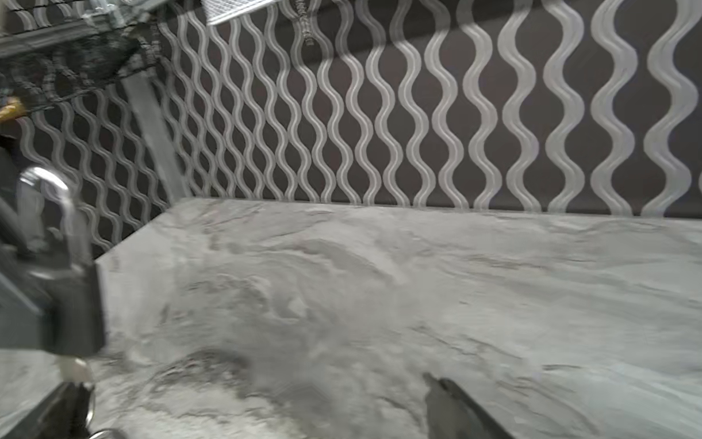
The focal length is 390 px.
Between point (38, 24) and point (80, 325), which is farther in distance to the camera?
point (38, 24)

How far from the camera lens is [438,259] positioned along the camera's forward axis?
480mm

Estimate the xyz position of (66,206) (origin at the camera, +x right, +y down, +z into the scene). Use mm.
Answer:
(-87, -3, 102)

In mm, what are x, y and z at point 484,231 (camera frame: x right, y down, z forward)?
(149, 10, 513)

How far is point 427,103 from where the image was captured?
0.56 meters

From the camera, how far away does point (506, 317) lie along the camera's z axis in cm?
39.5

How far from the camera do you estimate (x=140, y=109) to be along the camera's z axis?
77.2 cm

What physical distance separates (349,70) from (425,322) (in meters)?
0.36

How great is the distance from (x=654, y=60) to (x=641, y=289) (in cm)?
21.2

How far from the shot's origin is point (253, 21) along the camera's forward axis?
608 mm

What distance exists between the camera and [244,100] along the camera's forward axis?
690mm

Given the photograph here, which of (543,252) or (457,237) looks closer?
(543,252)

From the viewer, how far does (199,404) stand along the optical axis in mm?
355

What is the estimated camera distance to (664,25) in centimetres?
43.6

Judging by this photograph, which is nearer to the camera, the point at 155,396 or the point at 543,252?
the point at 155,396

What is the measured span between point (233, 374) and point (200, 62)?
1.846 feet

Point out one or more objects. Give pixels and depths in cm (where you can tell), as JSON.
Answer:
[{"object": "small dark padlock", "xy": [75, 289], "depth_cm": 10.6}, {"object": "key", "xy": [75, 369]}]

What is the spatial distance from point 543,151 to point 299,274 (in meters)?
0.33
